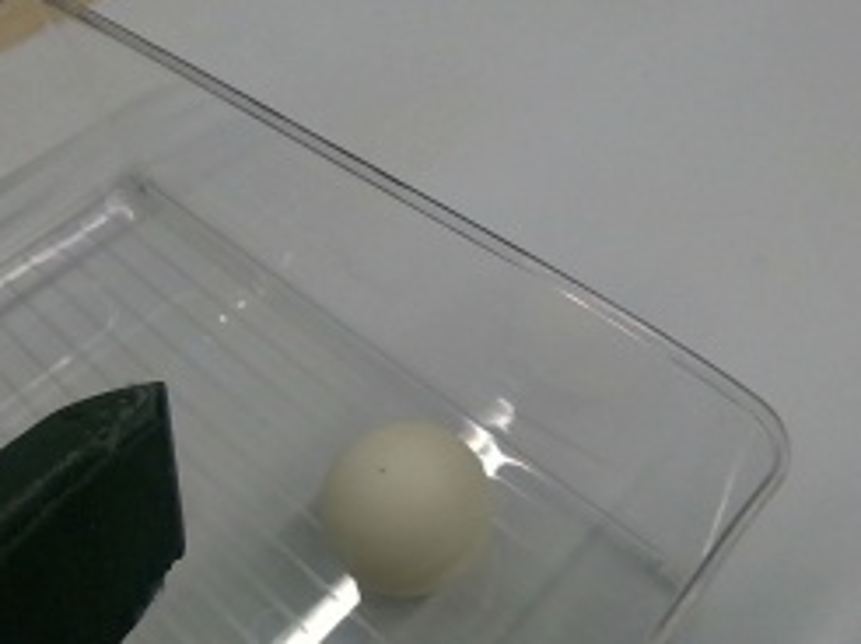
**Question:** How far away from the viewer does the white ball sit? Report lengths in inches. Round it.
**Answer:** around 7 inches

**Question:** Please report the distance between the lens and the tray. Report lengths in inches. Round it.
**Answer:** around 11 inches

